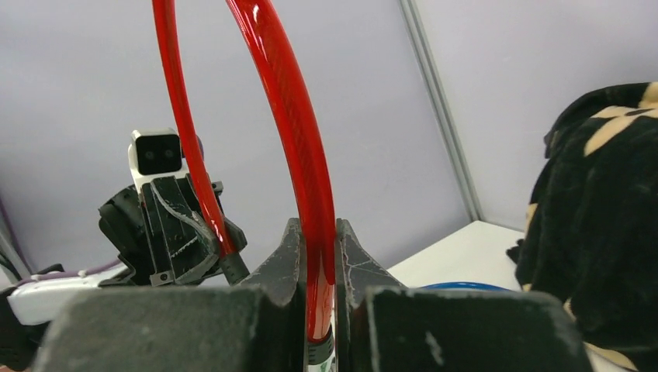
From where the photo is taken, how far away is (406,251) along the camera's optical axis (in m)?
0.927

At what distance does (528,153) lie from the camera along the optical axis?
0.713m

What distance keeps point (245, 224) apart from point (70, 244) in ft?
1.208

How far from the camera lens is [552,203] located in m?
0.470

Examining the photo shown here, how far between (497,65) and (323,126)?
1.321 ft

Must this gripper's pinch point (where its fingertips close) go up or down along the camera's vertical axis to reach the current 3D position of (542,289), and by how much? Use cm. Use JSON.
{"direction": "down", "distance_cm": 12.9}

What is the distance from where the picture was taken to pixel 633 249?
361 mm

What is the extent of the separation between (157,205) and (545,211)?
50.0 cm

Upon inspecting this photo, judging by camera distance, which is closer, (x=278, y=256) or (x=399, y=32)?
(x=278, y=256)

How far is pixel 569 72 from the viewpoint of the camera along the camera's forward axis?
22.44 inches

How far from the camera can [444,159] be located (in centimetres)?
92.8

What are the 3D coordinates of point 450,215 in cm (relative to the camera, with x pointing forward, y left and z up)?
(95.2, -35.0, -8.2)

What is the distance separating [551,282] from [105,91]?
88.2cm

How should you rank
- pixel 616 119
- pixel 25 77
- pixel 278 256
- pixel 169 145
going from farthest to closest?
1. pixel 25 77
2. pixel 616 119
3. pixel 169 145
4. pixel 278 256

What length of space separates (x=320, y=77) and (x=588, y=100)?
0.532m

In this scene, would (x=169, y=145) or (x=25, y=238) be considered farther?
(x=25, y=238)

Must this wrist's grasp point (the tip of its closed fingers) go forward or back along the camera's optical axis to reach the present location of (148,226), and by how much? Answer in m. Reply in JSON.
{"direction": "forward", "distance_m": 0.156}

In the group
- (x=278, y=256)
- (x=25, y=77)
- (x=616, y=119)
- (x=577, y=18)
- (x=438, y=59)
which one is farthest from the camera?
(x=438, y=59)

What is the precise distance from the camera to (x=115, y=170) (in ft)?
2.365

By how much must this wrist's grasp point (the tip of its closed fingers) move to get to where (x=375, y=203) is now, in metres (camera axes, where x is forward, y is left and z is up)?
(0.737, -0.130, -0.026)

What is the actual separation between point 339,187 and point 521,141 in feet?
1.389

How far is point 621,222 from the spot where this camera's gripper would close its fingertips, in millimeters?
405

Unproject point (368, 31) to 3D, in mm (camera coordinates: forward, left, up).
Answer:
(832, -102, 388)

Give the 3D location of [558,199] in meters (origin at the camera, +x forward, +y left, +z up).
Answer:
(0.460, -0.320, -0.017)

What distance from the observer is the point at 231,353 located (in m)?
0.031

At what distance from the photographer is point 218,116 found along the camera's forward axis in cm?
76.0

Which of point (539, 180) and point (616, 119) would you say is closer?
point (616, 119)
